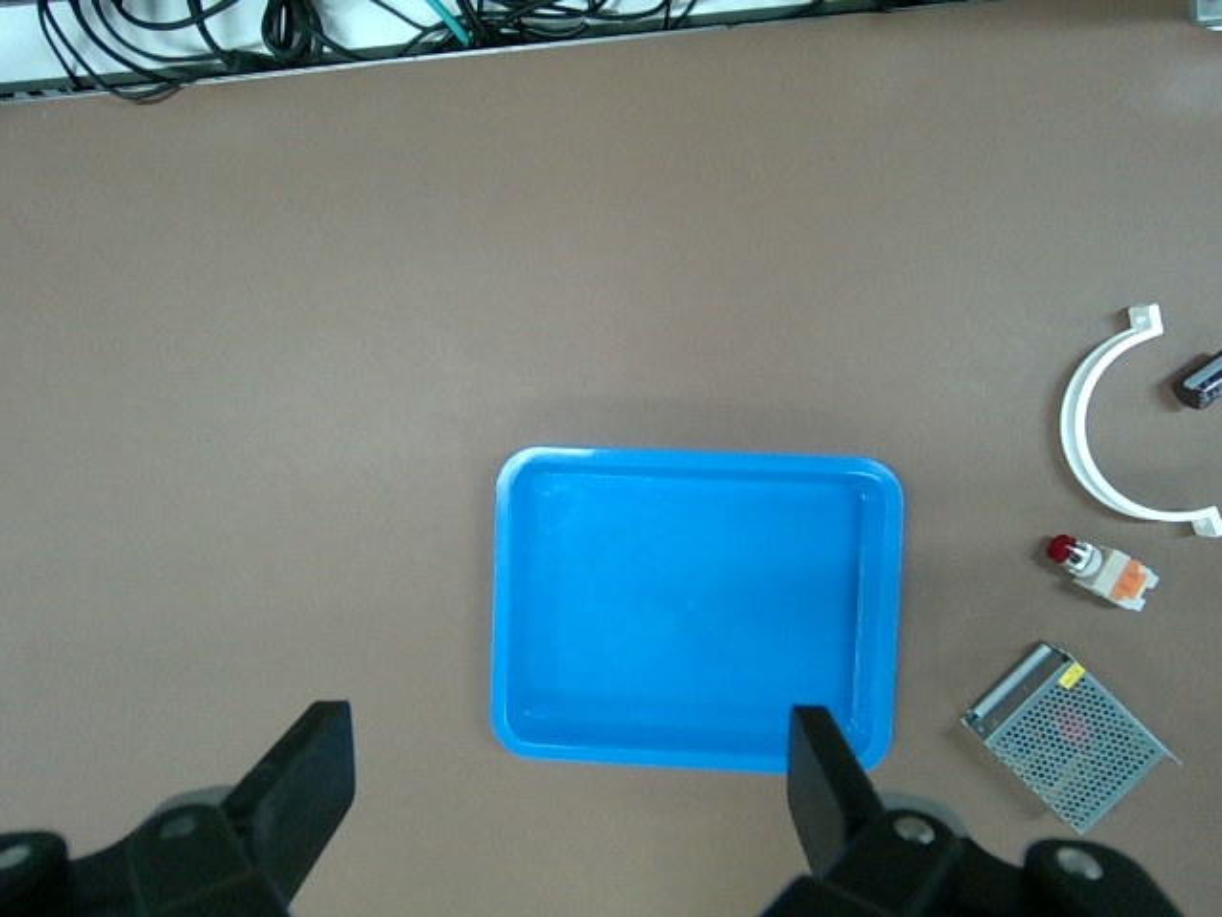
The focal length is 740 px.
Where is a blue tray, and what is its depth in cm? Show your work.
Pixel: (697, 602)
Endpoints: (493, 604), (898, 618)
Apparent size = √((898 - 493)² + (618 - 604)²) = 405 px
True size ≈ 33.5 cm
Distance = focal length · true size / apparent size = 740 · 33.5 / 405 = 61.2 cm
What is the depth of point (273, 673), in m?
0.659
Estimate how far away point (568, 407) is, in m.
0.639
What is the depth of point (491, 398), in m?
0.642
